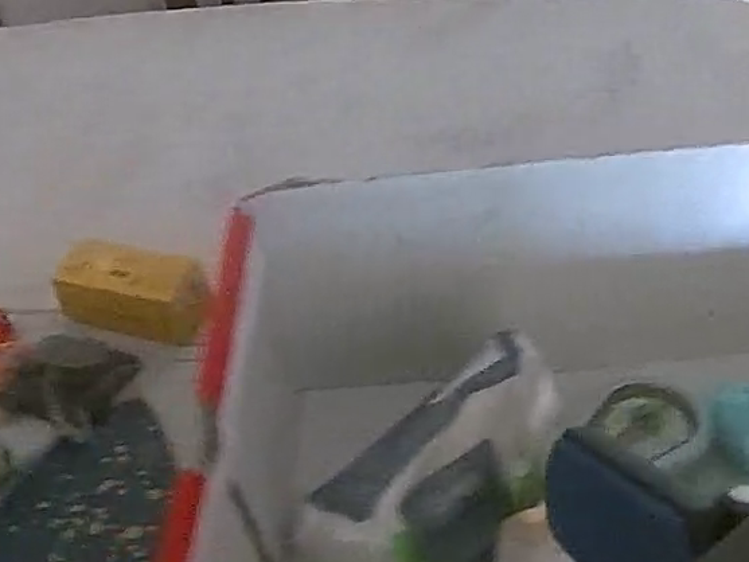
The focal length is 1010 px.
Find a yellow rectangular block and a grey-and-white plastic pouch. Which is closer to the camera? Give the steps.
Yellow rectangular block: pixel (132, 291), depth: about 46.5 cm
Grey-and-white plastic pouch: pixel (428, 472), depth: about 32.0 cm
Comparison: 32.0 < 46.5
Answer: grey-and-white plastic pouch
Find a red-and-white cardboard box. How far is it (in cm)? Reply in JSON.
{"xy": [603, 217], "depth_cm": 35.7}
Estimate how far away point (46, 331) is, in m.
0.501
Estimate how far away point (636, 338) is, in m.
0.391
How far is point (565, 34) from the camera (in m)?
0.601
